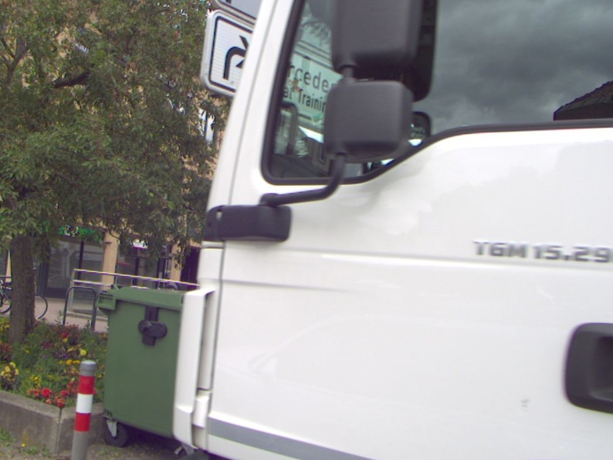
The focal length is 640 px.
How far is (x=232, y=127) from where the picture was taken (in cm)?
196

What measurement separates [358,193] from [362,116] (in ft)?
0.85

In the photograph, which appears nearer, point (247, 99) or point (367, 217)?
point (367, 217)

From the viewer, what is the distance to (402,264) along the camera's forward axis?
5.14ft

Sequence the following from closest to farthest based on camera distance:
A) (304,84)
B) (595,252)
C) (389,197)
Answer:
(595,252) → (389,197) → (304,84)

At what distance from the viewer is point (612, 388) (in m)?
1.41

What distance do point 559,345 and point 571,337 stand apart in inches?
1.1

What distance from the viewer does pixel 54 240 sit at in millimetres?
11871

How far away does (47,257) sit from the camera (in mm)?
11247

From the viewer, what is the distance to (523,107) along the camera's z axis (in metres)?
1.58

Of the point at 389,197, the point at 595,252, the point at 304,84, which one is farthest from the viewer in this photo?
the point at 304,84

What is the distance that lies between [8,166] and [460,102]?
4613 millimetres

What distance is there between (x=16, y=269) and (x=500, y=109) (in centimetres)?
776

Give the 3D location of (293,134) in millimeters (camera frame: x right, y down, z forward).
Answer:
(-44, -260, 1873)

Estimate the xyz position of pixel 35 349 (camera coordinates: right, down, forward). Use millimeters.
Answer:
(-3305, 1381, 7360)

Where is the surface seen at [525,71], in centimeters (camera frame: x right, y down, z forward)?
(49, -35, 161)

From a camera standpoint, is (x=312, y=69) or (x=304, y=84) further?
(x=304, y=84)

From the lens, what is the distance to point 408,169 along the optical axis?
5.45ft

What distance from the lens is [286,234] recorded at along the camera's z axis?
177 centimetres

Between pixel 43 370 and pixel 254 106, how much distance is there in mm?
5522

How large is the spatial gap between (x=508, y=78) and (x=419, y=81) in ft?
0.68

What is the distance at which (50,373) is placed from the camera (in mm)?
6425
